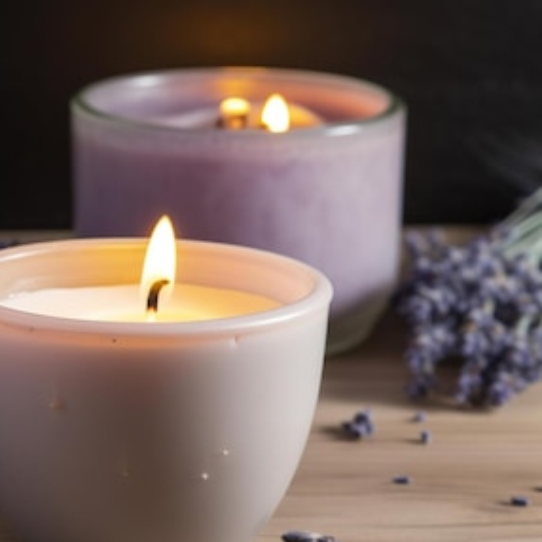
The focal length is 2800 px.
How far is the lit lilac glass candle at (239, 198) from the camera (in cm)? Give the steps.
Opposite edges: (73, 210), (403, 210)
Physical size ≈ 9.2 cm
Size in the image = 403 - 73 = 330 px
Distance from the camera = focal length · physical size / size in the image = 2800 · 9.2 / 330 = 78.1 cm
